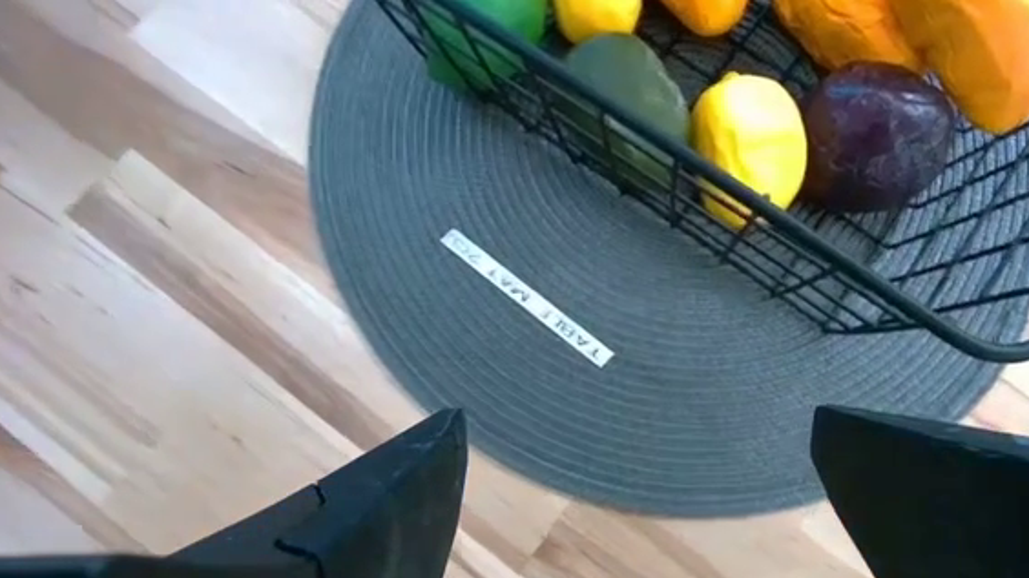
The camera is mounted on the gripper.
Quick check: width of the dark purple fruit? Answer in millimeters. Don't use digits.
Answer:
sixty millimetres
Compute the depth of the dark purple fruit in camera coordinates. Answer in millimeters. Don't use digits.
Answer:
two hundred forty millimetres
